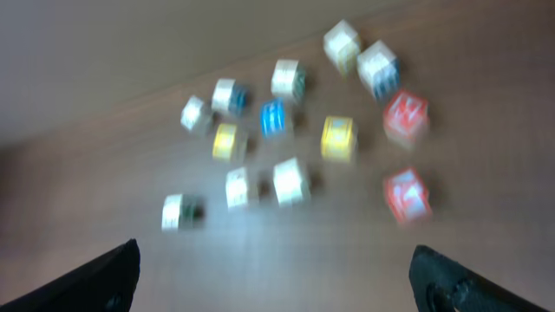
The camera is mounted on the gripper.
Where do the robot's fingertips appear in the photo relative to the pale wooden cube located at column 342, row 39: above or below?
Below
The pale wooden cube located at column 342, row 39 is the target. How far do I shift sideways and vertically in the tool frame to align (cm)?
Right: 7.5 cm, up: 5.9 cm
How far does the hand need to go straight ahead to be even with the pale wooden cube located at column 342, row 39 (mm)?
274 mm
